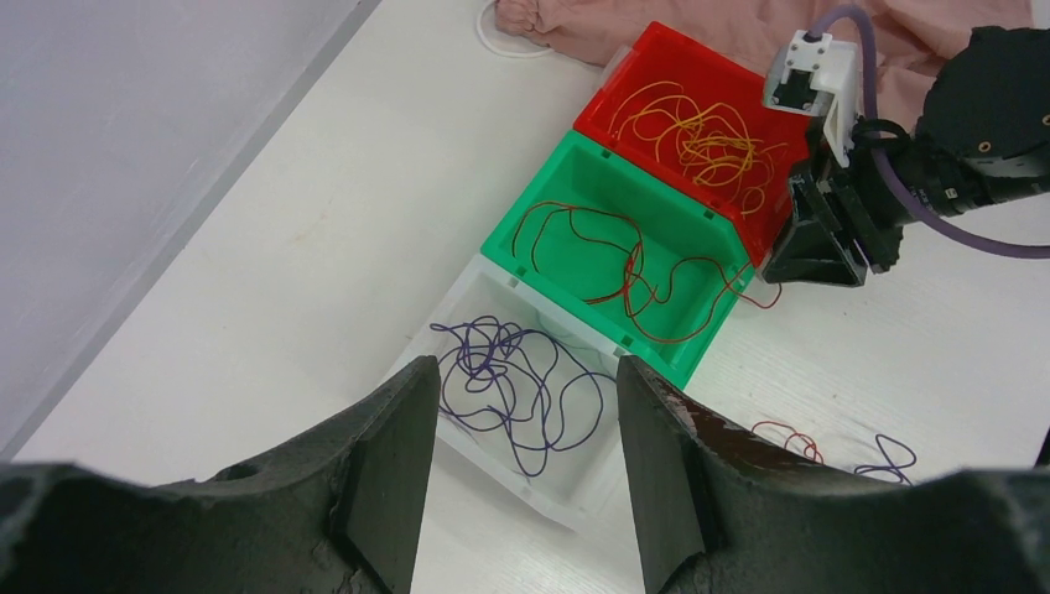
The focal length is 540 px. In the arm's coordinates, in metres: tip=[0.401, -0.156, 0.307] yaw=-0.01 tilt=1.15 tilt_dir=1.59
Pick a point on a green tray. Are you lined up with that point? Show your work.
Green tray: pixel (585, 178)
Going straight down, the gripper lands at: (557, 418)
Offset right in the picture ≈ 0.028 m
Offset up in the picture ≈ 0.191 m
Picture right, in the arm's axes = (cos(yaw), sin(yaw)) = (cos(-0.01), sin(-0.01)) = (1.000, -0.010)
Picture up, in the arm's axes = (-sin(yaw), cos(yaw)) = (0.010, 1.000)
Move = offset right × picture right + offset up × picture up = 0.028 × (1.000, -0.010) + 0.191 × (0.010, 1.000) = (0.030, 0.191) m
Goal = tip + move = (0.401, -0.156) + (0.030, 0.191) = (0.431, 0.035) m
Distance to move = √(0.030² + 0.191²) = 0.193 m
Lined up (within 0.02 m)? 0.193 ≥ 0.02, so no
